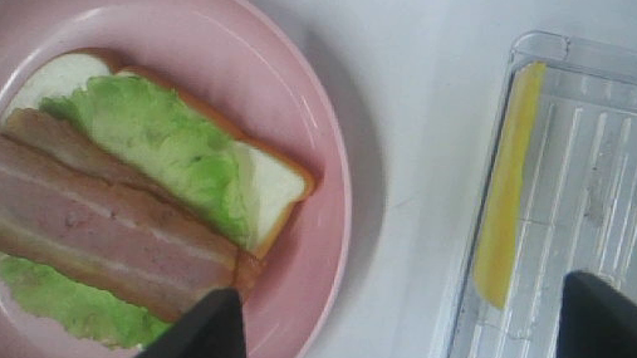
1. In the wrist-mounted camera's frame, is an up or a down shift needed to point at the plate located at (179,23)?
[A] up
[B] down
[A]
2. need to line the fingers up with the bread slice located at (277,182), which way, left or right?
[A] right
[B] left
[B]
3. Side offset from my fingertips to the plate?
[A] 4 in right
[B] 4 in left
[B]
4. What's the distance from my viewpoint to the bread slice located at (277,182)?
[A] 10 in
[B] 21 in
[A]
